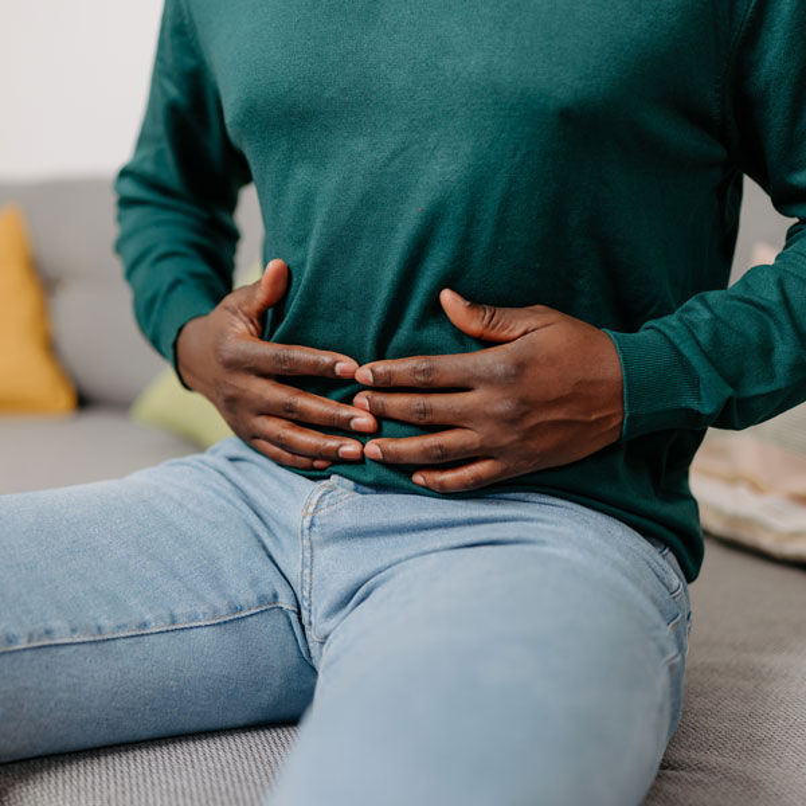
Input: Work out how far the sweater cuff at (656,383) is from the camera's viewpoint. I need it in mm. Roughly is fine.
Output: 940
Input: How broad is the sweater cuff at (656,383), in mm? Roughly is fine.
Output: 70
